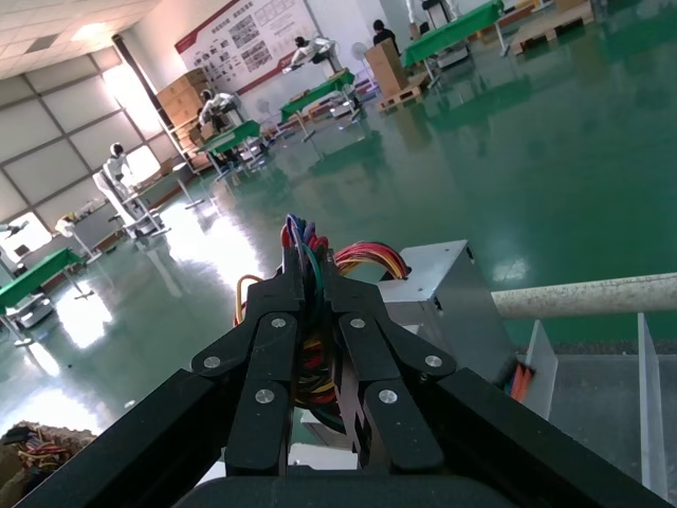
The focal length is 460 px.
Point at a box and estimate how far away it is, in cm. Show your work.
Position in the image: (383, 58)
Endpoints: (377, 45), (398, 92)
Size in pixels = sqrt((398 - 377)^2 + (92 - 45)^2) = 51 px
Physical size ≈ 73.0 cm
Depth = focal length * physical size / size in pixels = 460 * 73.0 / 51 = 658.4 cm
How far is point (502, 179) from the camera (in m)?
3.035
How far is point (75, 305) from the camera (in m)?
5.933
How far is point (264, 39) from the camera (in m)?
8.591
